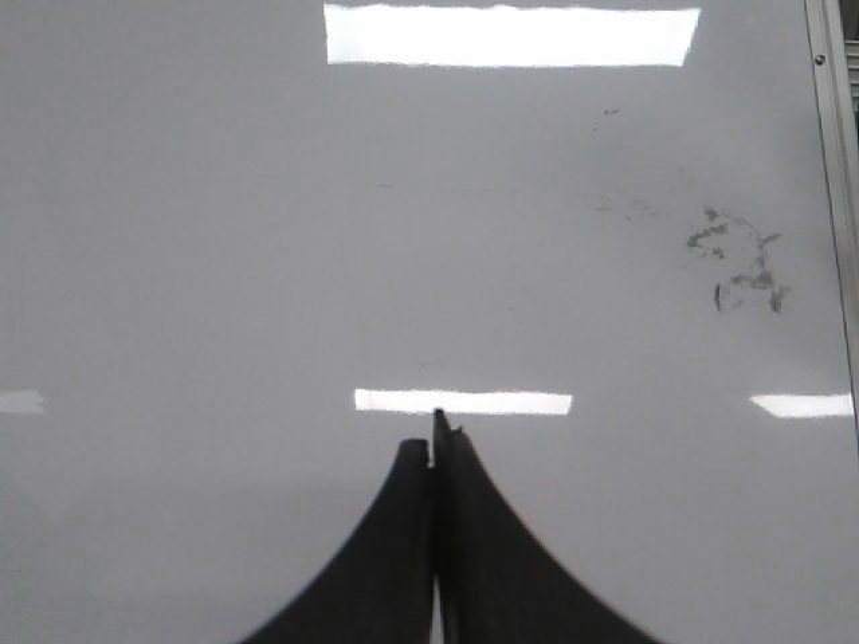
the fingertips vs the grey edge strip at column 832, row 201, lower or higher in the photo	lower
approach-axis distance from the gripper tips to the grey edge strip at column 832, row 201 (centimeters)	26.8
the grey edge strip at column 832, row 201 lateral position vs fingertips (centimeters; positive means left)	-21.9
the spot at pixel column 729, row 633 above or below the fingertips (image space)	below
